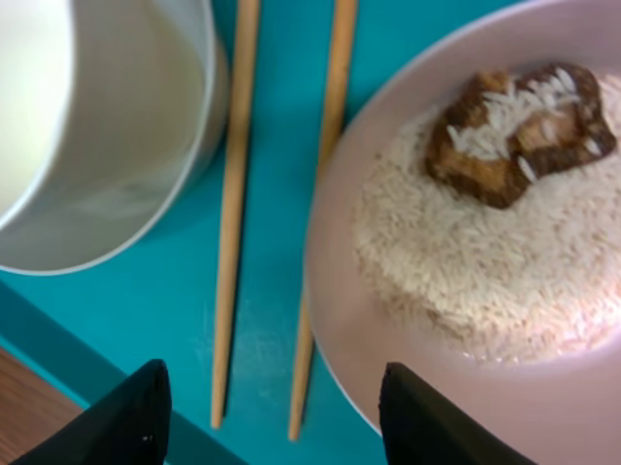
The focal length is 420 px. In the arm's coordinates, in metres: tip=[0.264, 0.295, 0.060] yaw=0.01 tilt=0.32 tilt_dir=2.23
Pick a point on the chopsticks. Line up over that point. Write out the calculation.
Chopsticks: pixel (232, 207)
Going straight down, the gripper lands at: (307, 294)
Error right in the image: about -0.029 m
Error up in the image: about 0.032 m
Image right, in the arm's axes = (cos(yaw), sin(yaw)) = (cos(0.01), sin(0.01)) = (1.000, 0.010)
Image up, in the arm's axes = (-sin(yaw), cos(yaw)) = (-0.010, 1.000)
Move = error right * image right + error up * image up = -0.029 * (1.000, 0.010) + 0.032 * (-0.010, 1.000) = (-0.029, 0.032) m
Target = tip + move = (0.264, 0.295) + (-0.029, 0.032) = (0.235, 0.327) m
Distance to move = sqrt((-0.029)^2 + 0.032^2) = 0.043 m
Already lined up (within 0.02 m)? 0.043 >= 0.02, so no
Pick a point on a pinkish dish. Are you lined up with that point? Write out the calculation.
Pinkish dish: pixel (361, 342)
Going straight down, the gripper lands at: (307, 294)
Error right in the image: about 0.020 m
Error up in the image: about -0.006 m
Image right, in the arm's axes = (cos(yaw), sin(yaw)) = (cos(0.01), sin(0.01)) = (1.000, 0.010)
Image up, in the arm's axes = (-sin(yaw), cos(yaw)) = (-0.010, 1.000)
Move = error right * image right + error up * image up = 0.020 * (1.000, 0.010) + (-0.006) * (-0.010, 1.000) = (0.020, -0.006) m
Target = tip + move = (0.264, 0.295) + (0.020, -0.006) = (0.284, 0.289) m
Distance to move = sqrt(0.020^2 + (-0.006)^2) = 0.021 m
Lined up (within 0.02 m)? 0.021 >= 0.02, so no
